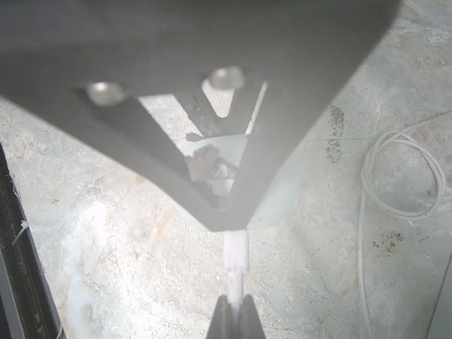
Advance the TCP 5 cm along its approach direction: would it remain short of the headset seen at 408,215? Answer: yes
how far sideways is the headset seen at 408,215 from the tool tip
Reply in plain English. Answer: 14.6 cm right to line up with the headset seen at 408,215.
